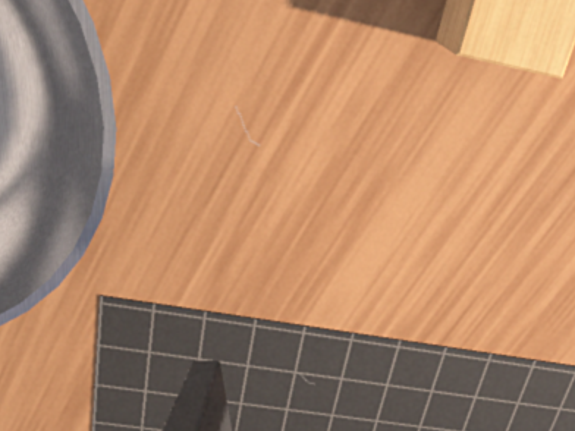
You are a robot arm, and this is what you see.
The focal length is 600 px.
Measured from the camera, the block seen at [518, 10] is 13.9 centimeters away.
From the viewpoint of this photo, the spot at [434, 0] is 16.6 centimeters away.
Between the spot at [280, 362] and the spot at [15, 235], the one that lies farther from the camera is the spot at [280, 362].
